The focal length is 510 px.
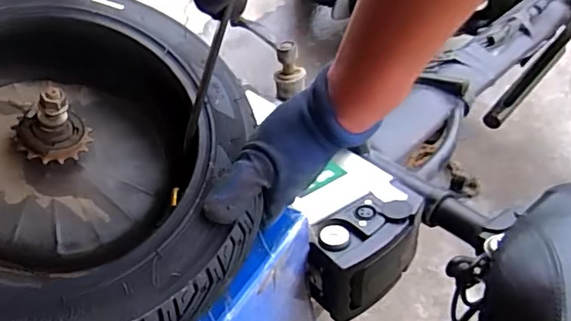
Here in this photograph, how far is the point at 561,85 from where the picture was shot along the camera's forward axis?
1.09 meters

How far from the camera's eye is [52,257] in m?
0.35

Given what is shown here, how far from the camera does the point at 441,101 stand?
68.2cm

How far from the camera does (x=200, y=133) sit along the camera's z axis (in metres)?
0.40

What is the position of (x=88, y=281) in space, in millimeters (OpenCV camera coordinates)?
(-132, 81, 320)

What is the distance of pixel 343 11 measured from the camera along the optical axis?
36.60 inches

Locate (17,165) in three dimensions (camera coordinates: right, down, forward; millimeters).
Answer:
(-215, 3, 380)

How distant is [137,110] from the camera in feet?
1.60

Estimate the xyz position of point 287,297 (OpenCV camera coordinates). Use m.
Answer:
(-0.001, 0.128, 0.477)

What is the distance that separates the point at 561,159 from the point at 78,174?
84.6 centimetres

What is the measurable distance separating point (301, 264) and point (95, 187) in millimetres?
204

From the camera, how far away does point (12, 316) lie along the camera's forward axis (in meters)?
0.29

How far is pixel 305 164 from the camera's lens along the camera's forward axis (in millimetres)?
383

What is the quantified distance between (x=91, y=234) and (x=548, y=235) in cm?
32.3

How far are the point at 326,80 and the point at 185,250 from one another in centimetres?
15.0

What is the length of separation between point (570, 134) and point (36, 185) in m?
0.93

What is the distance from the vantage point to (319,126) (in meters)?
0.37

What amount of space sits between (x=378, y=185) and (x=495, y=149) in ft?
1.62
